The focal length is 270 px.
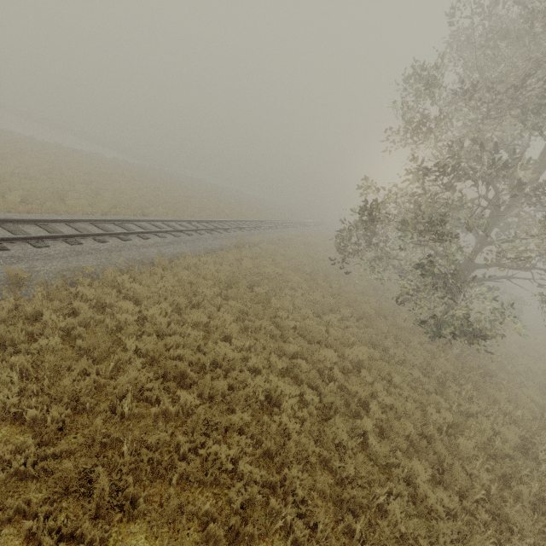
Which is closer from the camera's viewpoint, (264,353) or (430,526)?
(430,526)

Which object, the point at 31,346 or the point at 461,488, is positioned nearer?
the point at 31,346

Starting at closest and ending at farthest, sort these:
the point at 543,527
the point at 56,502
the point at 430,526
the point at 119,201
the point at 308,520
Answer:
the point at 56,502 < the point at 308,520 < the point at 430,526 < the point at 543,527 < the point at 119,201

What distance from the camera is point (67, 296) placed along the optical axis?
7387 mm

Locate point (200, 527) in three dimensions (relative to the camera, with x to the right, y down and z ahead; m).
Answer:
(-1.11, 3.89, 4.17)

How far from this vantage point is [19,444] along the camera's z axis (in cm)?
420

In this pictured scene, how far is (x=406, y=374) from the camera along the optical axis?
10125 millimetres

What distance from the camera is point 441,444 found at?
750cm

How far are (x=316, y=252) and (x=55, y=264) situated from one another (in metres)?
20.1

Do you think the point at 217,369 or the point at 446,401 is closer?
the point at 217,369

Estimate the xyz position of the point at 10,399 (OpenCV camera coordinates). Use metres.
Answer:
(-4.24, 2.05, 4.41)

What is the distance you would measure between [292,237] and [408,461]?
75.7 feet

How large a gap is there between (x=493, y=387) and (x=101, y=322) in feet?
50.0

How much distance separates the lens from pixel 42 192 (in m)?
14.4

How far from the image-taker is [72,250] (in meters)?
9.42

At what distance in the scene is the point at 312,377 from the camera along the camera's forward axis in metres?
7.94

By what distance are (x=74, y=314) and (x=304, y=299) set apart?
9.06 metres

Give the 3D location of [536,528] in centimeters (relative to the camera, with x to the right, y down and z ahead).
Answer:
(546, 530, 566)

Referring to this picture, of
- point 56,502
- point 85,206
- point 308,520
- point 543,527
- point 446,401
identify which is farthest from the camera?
point 85,206

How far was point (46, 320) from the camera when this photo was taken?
6.83 meters

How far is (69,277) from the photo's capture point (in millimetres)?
8273

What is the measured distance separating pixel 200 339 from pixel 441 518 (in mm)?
6822
